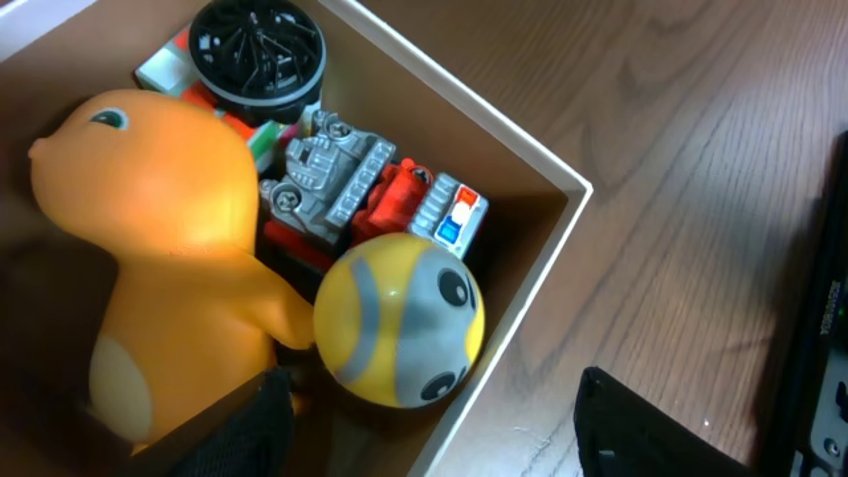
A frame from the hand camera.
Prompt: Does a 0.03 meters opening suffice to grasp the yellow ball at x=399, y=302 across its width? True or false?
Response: False

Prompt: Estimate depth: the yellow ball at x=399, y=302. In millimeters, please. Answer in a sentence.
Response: Measured from the camera, the yellow ball at x=399, y=302 is 130 millimeters away.

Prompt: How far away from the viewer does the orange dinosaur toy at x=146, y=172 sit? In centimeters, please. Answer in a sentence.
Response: Seen from the camera, the orange dinosaur toy at x=146, y=172 lies at a depth of 14 centimeters.

